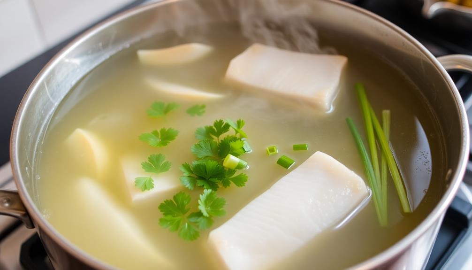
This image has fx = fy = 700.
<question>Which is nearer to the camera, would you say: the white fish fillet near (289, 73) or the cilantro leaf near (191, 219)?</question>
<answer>The cilantro leaf.</answer>
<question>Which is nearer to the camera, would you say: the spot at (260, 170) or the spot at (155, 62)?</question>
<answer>The spot at (260, 170).</answer>
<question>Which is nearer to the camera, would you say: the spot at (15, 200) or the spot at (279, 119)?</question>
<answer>The spot at (15, 200).</answer>
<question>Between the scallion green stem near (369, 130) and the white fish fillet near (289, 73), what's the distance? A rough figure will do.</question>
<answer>7 cm.</answer>
